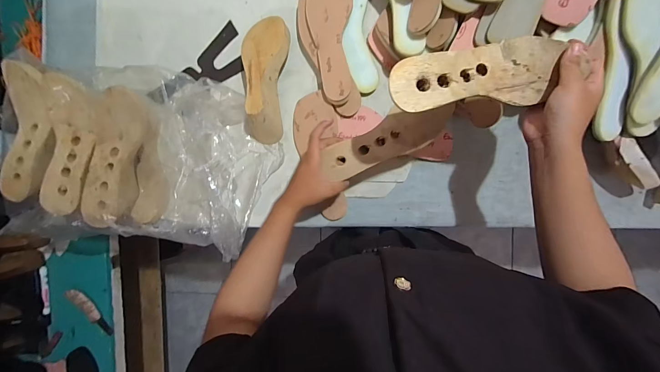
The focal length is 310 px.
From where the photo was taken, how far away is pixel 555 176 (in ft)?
1.13

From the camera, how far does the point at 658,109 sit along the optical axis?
1.460ft

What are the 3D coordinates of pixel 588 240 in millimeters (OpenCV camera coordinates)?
(285, 60, 340)

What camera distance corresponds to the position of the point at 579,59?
343 mm

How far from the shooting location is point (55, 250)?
0.77 m

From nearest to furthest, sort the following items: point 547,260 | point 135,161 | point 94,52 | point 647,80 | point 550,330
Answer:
point 550,330, point 547,260, point 647,80, point 135,161, point 94,52

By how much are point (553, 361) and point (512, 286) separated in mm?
59

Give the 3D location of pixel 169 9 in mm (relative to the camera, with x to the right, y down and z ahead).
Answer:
(-319, -350, 612)

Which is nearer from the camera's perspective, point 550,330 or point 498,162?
point 550,330

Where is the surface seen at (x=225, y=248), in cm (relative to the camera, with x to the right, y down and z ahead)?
(-15.8, 9.3, 46.4)

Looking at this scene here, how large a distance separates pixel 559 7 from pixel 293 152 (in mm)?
463

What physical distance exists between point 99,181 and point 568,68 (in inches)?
26.76

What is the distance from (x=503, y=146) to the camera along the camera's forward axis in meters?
0.57

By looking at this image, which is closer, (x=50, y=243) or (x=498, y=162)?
(x=498, y=162)

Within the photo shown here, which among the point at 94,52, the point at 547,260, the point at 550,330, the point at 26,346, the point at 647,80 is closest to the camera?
the point at 550,330

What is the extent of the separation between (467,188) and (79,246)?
940 millimetres

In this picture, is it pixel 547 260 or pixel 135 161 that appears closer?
pixel 547 260

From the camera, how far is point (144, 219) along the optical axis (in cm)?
57.4

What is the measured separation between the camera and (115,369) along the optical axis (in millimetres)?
765

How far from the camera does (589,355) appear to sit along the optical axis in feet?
0.70

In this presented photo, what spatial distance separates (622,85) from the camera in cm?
45.7

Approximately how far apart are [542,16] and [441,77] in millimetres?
242

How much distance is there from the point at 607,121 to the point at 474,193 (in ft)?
0.72
